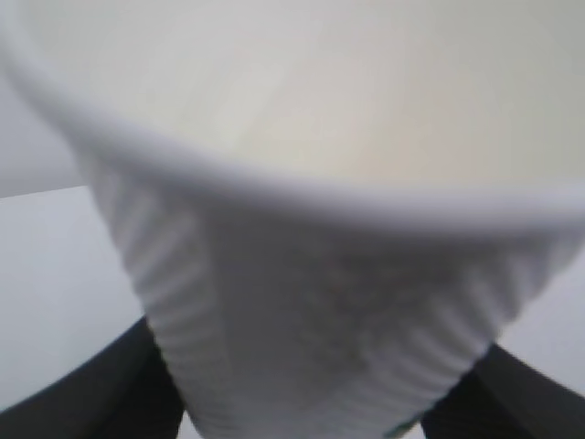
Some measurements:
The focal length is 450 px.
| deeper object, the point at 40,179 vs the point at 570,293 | the point at 40,179 |
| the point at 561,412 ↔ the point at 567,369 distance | 20 cm |
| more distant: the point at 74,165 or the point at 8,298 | the point at 74,165 |
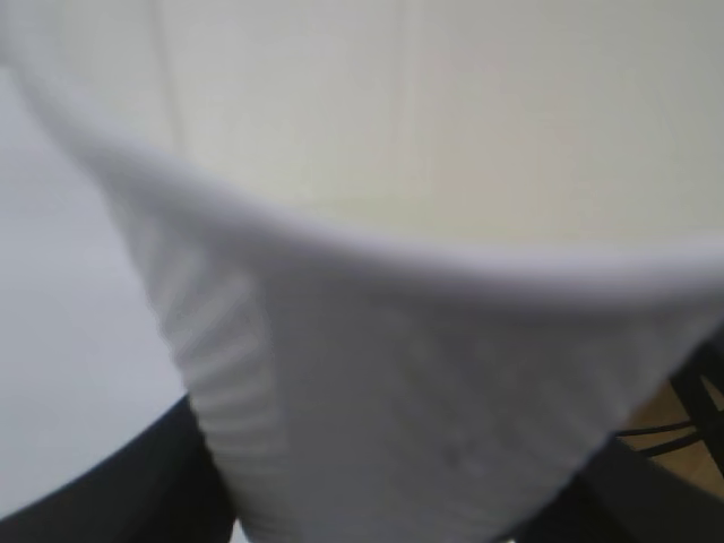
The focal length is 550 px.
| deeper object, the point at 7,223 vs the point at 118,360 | the point at 7,223 |
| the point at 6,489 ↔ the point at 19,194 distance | 22 cm |
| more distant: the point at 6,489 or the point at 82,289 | the point at 82,289 |
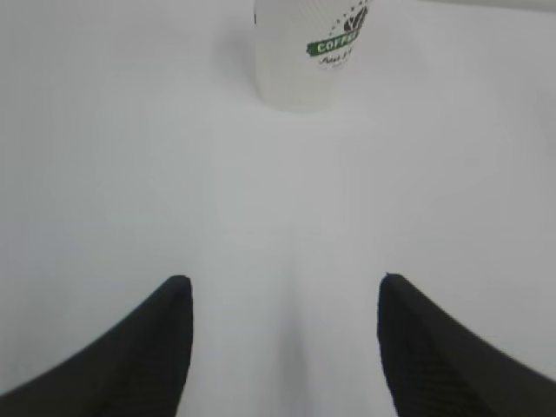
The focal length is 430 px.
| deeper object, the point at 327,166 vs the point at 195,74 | the point at 195,74 |
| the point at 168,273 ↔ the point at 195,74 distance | 17 cm |
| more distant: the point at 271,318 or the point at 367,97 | the point at 367,97 |
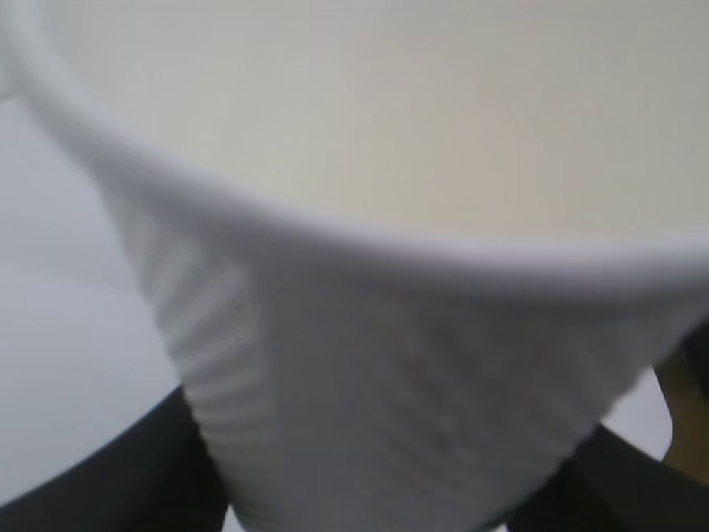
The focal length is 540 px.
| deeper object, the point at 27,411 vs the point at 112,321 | the point at 112,321 |
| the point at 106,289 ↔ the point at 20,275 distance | 6 cm |
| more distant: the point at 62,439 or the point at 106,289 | the point at 106,289 |
